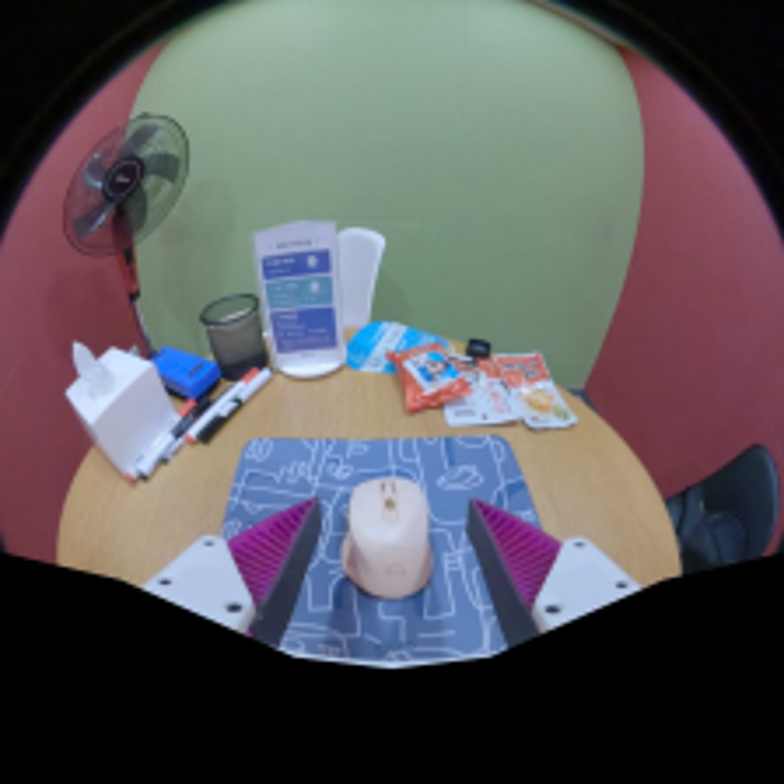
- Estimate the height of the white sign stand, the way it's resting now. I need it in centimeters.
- ~19.2 cm
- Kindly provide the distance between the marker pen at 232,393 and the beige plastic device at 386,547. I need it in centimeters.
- ~27.8 cm
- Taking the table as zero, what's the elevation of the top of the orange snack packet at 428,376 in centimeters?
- ~3.2 cm
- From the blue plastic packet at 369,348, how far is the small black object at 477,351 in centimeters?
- ~17.0 cm
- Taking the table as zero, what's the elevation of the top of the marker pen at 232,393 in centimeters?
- ~1.5 cm
